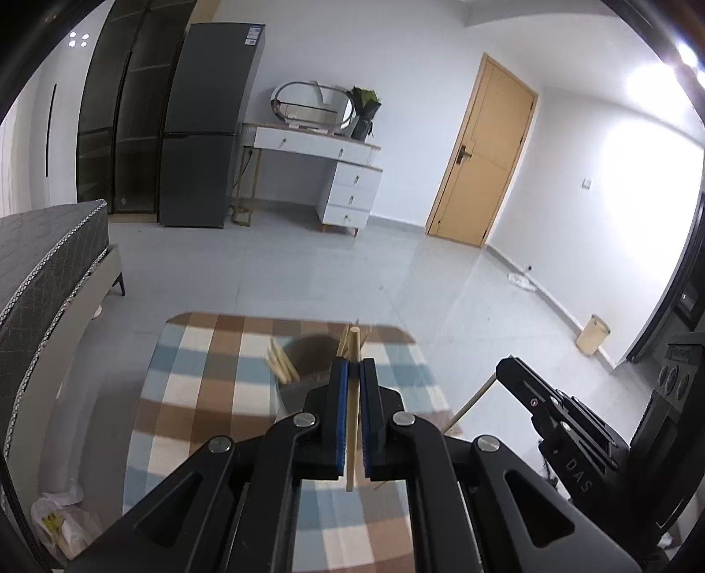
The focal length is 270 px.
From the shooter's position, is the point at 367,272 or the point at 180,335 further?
the point at 367,272

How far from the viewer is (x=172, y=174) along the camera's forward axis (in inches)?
50.70

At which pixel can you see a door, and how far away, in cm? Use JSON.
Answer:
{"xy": [480, 154], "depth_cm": 229.6}

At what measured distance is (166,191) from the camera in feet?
4.389

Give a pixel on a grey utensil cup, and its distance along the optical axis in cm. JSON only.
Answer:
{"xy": [289, 397], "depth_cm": 29.6}

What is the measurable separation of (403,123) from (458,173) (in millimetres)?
808

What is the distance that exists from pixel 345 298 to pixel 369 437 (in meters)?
1.306

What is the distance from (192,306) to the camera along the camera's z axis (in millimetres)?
1016

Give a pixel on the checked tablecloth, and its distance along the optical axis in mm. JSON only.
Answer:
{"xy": [198, 375], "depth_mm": 415}

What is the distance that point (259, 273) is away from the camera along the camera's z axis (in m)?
1.349

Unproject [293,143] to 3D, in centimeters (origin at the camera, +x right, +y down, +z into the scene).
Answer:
(-35.9, -97.5, 146.5)

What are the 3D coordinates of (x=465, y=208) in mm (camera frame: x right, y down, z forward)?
(1248, -1006, 2673)

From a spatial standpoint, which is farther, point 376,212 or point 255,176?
point 376,212

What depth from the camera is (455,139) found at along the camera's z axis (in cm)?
214.4

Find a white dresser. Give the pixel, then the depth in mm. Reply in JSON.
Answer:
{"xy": [348, 185], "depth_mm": 1769}

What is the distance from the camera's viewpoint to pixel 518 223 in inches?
101.59

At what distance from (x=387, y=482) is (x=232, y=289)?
1085mm

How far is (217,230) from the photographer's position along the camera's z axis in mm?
1615

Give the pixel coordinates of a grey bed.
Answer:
(44, 265)

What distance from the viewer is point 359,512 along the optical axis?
0.986ft

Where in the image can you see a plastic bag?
(57, 525)

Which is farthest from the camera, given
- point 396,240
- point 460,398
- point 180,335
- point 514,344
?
point 396,240

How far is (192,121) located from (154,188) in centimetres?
55.3
